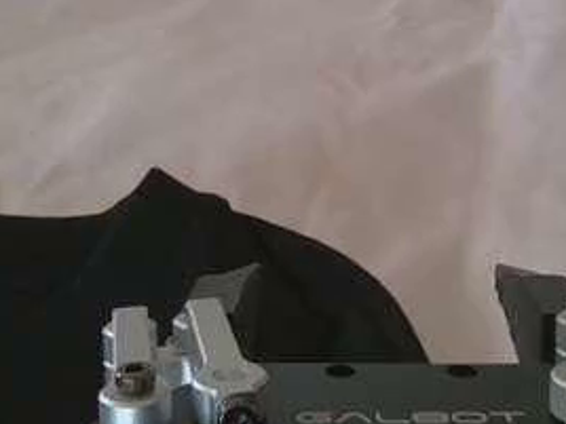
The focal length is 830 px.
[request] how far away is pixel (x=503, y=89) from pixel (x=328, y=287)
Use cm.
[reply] approx. 17.8 centimeters
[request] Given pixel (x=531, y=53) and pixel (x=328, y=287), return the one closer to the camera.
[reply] pixel (x=328, y=287)
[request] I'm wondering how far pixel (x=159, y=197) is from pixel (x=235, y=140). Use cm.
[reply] approx. 8.1 centimeters
